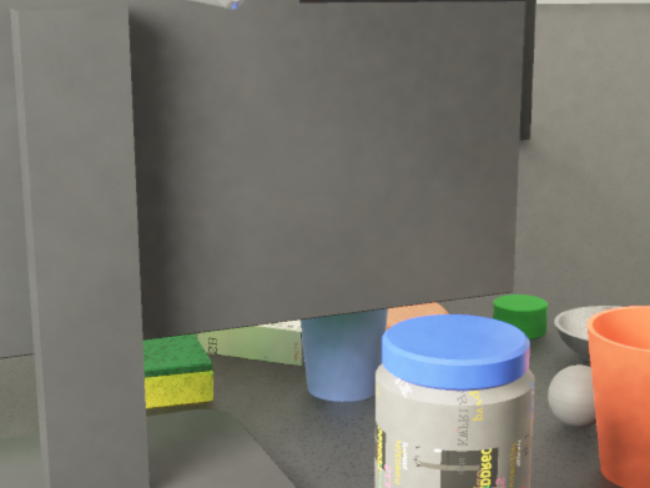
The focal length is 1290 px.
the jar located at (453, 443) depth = 585 mm
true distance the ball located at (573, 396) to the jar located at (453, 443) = 252 mm
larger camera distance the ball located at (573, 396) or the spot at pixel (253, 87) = The ball located at (573, 396)
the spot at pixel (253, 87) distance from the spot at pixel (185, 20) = 54 mm
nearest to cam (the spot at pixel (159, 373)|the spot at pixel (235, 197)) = The spot at pixel (235, 197)
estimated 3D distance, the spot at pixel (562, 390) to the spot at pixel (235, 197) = 254 mm
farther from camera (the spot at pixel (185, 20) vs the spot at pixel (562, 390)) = The spot at pixel (562, 390)
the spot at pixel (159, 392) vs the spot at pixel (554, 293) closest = The spot at pixel (159, 392)
